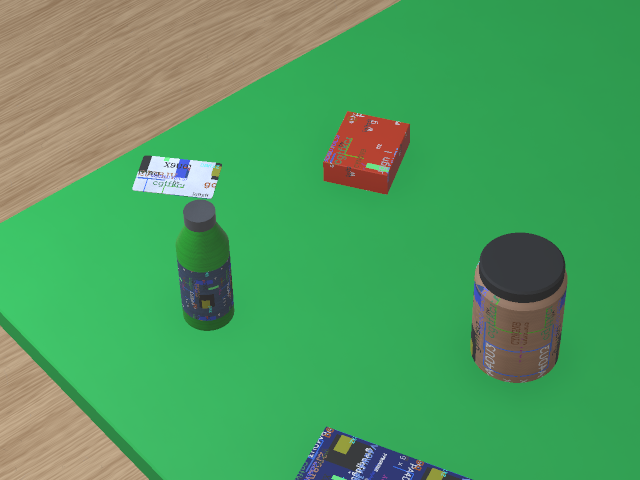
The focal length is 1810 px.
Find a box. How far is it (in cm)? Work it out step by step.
Position in the image: (366, 152)
Endpoints: (332, 145), (401, 160)
Size in pixels = √((401 − 332)² + (160 − 145)²) = 71 px
True size ≈ 7.4 cm
Distance = focal length × true size ÷ size in pixels = 1810 × 7.4 ÷ 71 = 188.6 cm
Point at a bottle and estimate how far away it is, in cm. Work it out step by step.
Position in the image: (204, 268)
Endpoints: (178, 267), (230, 262)
Size in pixels = √((230 − 178)² + (267 − 262)²) = 52 px
True size ≈ 4.9 cm
Distance = focal length × true size ÷ size in pixels = 1810 × 4.9 ÷ 52 = 170.6 cm
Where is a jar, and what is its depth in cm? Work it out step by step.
Position in the image: (518, 307)
Endpoints: (509, 381), (526, 233)
Size in pixels = √((526 − 509)² + (381 − 233)²) = 149 px
True size ≈ 14.2 cm
Distance = focal length × true size ÷ size in pixels = 1810 × 14.2 ÷ 149 = 172.5 cm
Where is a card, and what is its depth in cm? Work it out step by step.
Position in the image: (177, 177)
Endpoints: (138, 172), (216, 181)
Size in pixels = √((216 − 138)² + (181 − 172)²) = 79 px
True size ≈ 8.5 cm
Distance = focal length × true size ÷ size in pixels = 1810 × 8.5 ÷ 79 = 194.7 cm
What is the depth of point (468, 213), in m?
1.865
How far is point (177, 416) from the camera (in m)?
1.687
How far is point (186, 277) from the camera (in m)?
1.713
